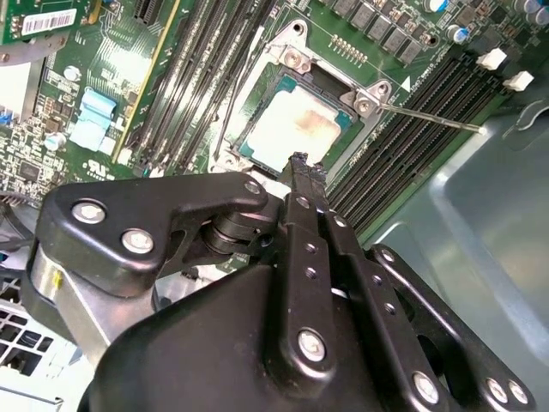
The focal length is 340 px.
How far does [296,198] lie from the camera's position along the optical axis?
12.2cm

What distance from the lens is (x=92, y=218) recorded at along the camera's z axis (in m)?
0.068

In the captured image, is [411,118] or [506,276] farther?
[411,118]

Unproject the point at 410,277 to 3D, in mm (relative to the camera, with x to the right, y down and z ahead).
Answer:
(45, 24, 112)

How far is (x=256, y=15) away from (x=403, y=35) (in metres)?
0.073

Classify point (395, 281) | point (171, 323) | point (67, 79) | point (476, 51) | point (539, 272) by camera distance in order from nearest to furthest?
point (171, 323), point (395, 281), point (539, 272), point (476, 51), point (67, 79)

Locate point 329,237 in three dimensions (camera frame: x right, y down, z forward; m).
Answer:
(0.019, 0.011, 0.114)

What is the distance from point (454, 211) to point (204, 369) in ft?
0.584

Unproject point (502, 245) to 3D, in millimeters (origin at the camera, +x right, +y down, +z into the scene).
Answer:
(106, 19, 156)

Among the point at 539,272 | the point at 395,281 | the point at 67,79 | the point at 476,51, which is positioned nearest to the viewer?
the point at 395,281

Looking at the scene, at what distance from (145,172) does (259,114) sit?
0.247 ft

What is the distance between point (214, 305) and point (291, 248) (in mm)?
27

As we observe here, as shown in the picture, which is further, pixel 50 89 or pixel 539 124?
pixel 50 89

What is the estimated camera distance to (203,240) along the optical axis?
4.31 inches

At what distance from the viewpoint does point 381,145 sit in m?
0.200

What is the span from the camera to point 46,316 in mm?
78

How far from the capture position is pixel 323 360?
0.061 metres

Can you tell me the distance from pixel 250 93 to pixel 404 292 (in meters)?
0.130

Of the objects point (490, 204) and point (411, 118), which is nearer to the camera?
point (490, 204)

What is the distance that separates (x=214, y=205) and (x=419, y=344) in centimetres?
6.2

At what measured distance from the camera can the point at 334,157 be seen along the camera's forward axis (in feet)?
0.681

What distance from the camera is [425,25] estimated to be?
6.59 inches

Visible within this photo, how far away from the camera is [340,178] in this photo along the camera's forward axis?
21.6cm
